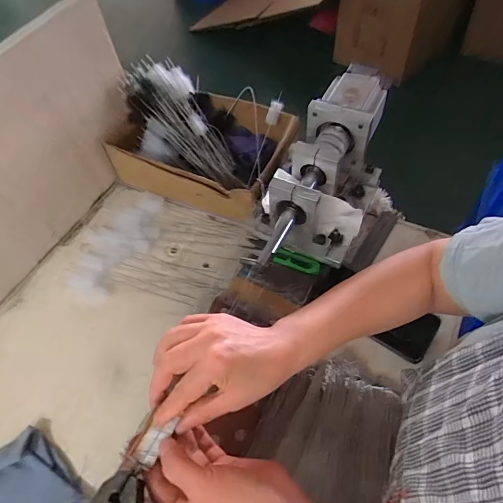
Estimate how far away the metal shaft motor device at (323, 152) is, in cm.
53.2
